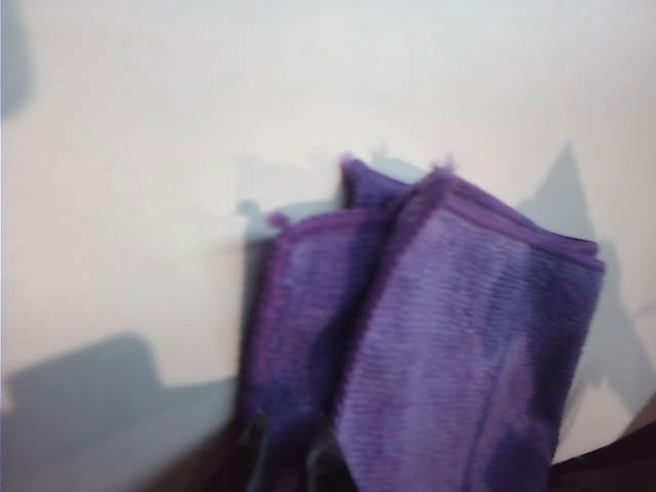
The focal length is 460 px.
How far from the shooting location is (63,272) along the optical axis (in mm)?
85

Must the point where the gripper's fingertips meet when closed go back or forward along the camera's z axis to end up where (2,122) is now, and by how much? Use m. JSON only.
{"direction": "back", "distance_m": 0.019}

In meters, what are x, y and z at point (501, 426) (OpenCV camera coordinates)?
(0.064, 0.070, 0.182)

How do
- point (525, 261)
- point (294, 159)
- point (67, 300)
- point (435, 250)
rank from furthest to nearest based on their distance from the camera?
1. point (525, 261)
2. point (435, 250)
3. point (294, 159)
4. point (67, 300)

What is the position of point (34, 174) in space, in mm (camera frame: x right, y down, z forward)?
(-52, -12, 80)

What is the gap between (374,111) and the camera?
13.1cm

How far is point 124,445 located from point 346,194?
0.079 m

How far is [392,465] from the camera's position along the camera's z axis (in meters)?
0.135

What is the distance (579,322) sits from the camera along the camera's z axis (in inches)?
7.78

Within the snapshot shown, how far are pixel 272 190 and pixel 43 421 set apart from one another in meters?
0.065

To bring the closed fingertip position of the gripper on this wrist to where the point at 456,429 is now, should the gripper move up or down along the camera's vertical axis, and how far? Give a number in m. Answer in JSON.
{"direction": "down", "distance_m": 0.025}

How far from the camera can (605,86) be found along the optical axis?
239 millimetres

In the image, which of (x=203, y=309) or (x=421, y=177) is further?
(x=421, y=177)

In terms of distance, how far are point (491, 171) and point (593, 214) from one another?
0.111 m

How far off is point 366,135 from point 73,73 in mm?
73

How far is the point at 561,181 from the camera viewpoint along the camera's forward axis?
21.9 centimetres

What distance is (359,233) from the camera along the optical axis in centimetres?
11.9

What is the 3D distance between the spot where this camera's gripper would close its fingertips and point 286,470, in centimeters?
2.3

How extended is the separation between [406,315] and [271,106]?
0.215ft

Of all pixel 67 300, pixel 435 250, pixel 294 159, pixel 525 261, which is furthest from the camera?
pixel 525 261

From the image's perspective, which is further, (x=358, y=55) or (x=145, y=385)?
(x=358, y=55)

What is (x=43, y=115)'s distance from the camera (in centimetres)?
7.9

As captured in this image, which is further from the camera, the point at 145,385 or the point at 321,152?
the point at 321,152

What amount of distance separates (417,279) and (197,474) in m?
0.074

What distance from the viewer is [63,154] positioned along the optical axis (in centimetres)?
8.2

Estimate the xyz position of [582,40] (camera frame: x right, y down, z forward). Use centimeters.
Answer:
(11.2, -9.5, 21.4)

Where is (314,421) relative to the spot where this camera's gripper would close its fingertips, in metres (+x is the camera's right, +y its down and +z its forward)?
(0.004, 0.006, 0.021)
